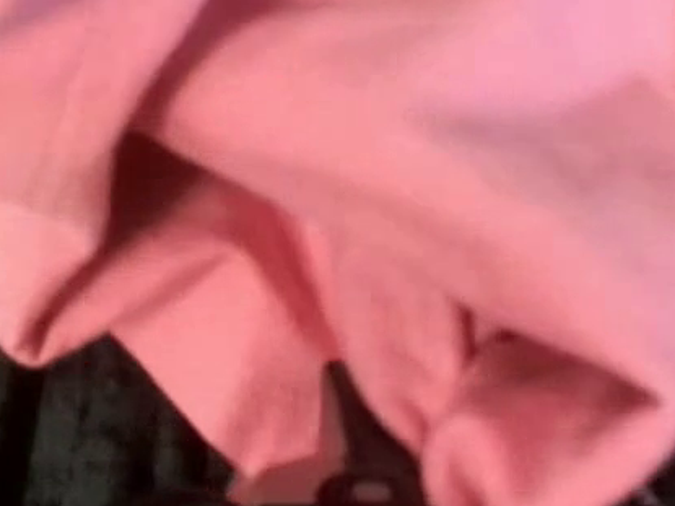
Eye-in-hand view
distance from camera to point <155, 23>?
roughly 13.5 cm

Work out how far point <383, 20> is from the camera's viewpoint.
roughly 13.5 cm

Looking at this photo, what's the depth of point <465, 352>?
roughly 14.4 cm

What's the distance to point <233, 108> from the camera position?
roughly 13.7 cm

